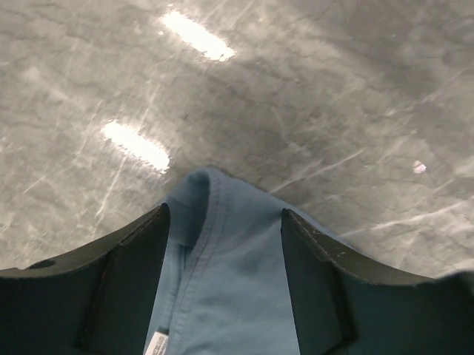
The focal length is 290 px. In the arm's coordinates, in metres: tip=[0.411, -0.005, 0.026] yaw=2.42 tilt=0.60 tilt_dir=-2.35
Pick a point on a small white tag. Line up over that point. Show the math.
Small white tag: at (160, 338)
Where the gripper would land: (224, 205)
Offset right in the picture ≈ -0.042 m
Offset up in the picture ≈ -0.090 m
Picture right, in the arm's axes = (cos(yaw), sin(yaw)) = (cos(2.42), sin(2.42)) = (-0.751, 0.661)
Picture up, in the arm's axes = (-sin(yaw), cos(yaw)) = (-0.661, -0.751)
Move = offset right × picture right + offset up × picture up = -0.042 × (-0.751, 0.661) + (-0.090) × (-0.661, -0.751) = (0.091, 0.040) m
Target = tip + move = (0.411, -0.005) + (0.091, 0.040) = (0.502, 0.035) m
Length of the move = √(0.091² + 0.040²) = 0.099 m
Lined up before the move (within 0.02 m)? 0.099 ≥ 0.02, so no
